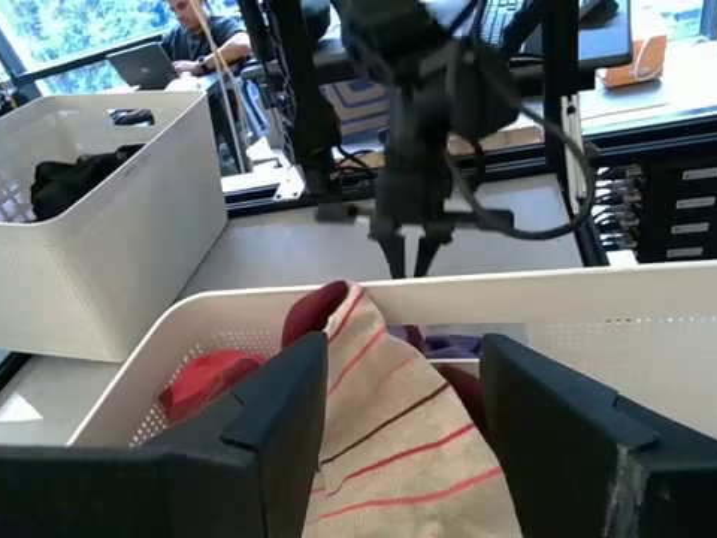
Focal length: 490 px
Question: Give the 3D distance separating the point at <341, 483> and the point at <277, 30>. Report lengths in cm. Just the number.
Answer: 57.7

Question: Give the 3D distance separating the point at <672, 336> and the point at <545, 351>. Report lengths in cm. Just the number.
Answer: 5.4

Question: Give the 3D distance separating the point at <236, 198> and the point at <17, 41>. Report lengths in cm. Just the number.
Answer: 346.4

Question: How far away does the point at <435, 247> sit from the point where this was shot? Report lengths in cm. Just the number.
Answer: 44.5

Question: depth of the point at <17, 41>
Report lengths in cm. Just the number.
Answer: 321.4

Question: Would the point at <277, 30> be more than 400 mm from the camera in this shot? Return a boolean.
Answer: true

